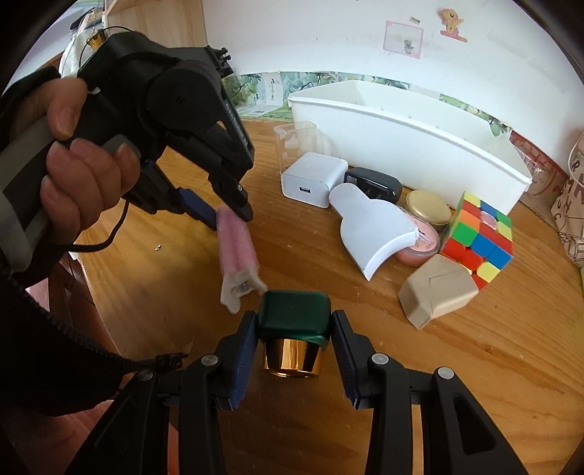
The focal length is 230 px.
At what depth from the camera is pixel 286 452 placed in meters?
0.10

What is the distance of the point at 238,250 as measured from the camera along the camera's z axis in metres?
0.17

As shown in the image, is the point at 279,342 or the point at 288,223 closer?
the point at 279,342

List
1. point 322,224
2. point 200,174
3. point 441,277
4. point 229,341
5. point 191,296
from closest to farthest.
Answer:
point 229,341 < point 441,277 < point 191,296 < point 322,224 < point 200,174

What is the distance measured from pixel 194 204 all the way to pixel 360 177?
16.2 centimetres

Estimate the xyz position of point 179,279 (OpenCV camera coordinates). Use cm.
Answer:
(-10.2, 1.8, 17.8)

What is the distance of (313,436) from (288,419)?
19mm

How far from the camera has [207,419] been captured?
0.05 meters

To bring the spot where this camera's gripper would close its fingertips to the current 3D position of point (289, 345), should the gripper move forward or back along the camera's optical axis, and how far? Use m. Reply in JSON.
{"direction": "back", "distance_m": 0.029}

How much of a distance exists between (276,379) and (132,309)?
14.2 centimetres

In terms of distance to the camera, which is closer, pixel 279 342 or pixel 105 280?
pixel 279 342

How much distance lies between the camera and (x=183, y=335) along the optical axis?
0.482ft

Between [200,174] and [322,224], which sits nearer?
[322,224]

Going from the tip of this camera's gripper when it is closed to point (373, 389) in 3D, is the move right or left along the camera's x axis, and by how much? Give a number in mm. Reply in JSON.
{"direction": "right", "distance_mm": 25}

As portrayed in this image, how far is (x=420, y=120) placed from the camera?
12.92 inches

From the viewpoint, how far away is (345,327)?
0.314 feet

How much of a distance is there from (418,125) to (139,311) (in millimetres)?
312

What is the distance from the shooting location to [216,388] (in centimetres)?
6.4

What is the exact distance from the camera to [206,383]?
0.201 feet

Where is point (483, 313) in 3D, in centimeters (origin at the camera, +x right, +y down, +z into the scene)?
(16.1, 4.7, 13.9)

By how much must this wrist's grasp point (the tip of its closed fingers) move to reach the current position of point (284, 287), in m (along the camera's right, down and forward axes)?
(-0.010, -0.015, 0.040)

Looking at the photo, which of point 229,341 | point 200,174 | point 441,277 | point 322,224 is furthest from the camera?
point 200,174

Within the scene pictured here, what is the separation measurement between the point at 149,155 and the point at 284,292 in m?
0.11

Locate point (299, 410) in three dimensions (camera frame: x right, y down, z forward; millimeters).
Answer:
(3, 93, 115)

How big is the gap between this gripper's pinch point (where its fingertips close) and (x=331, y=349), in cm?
3.3

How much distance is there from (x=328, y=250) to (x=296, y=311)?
9.1 cm

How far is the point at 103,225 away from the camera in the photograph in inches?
9.55
